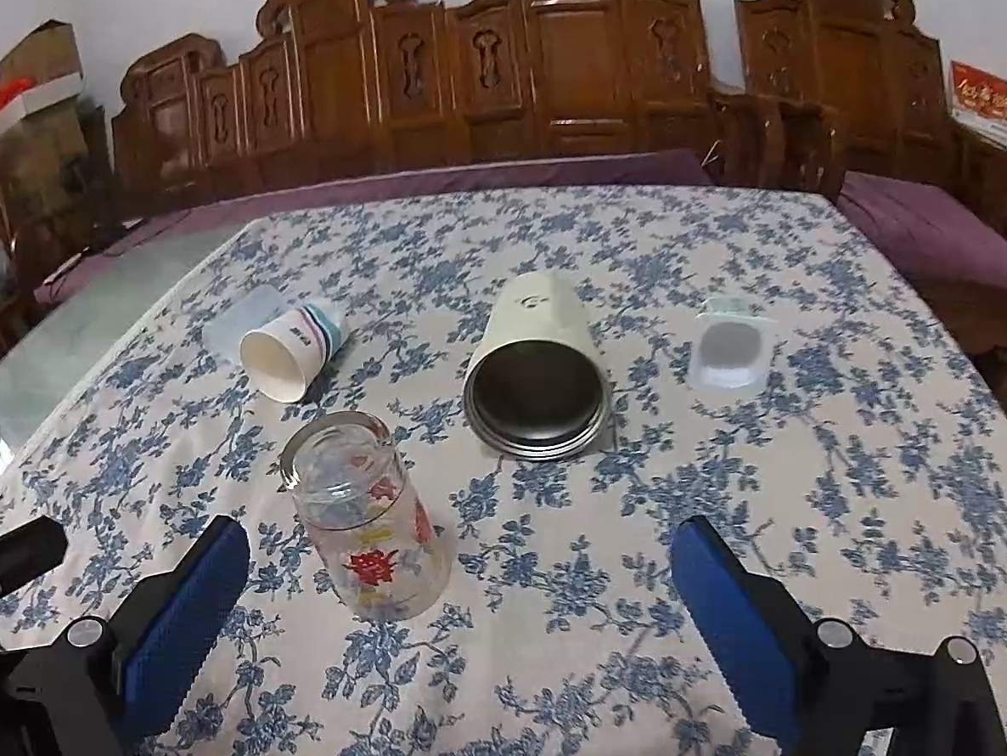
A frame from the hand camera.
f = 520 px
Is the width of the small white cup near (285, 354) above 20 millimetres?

yes

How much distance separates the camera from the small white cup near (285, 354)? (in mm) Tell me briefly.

About 410 millimetres.

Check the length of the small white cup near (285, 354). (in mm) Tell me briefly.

Somewhere around 96 millimetres.

